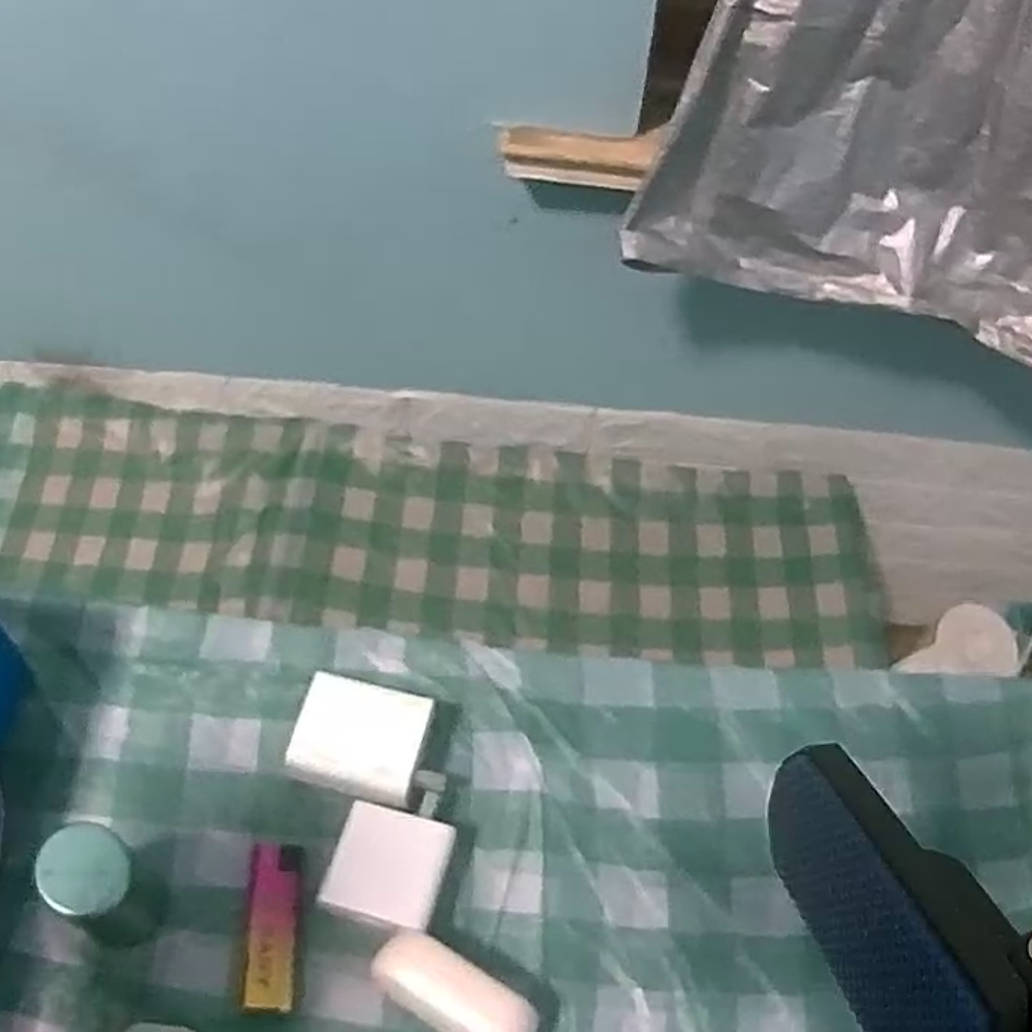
For the white block seen at (388, 867), is its width over 11 centimetres? Write 1 for yes and 0 for no.
0

